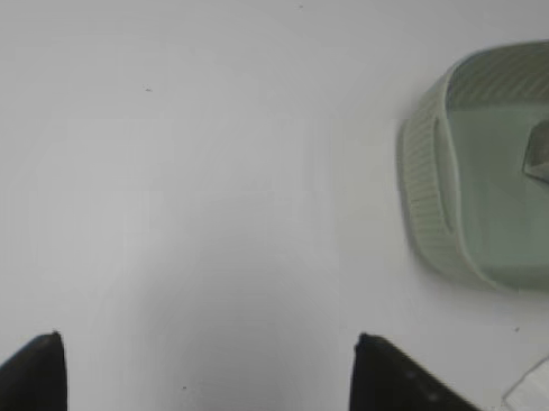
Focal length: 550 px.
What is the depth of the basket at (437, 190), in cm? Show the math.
Real span: about 14.6 cm
Opposite edges: (474, 54), (474, 286)
Span in pixels = 286 - 54 = 232 px
Depth = focal length * real span / span in pixels = 550 * 14.6 / 232 = 34.6 cm
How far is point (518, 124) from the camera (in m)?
0.400
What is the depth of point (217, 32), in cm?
40.4
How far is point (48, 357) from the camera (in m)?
0.106
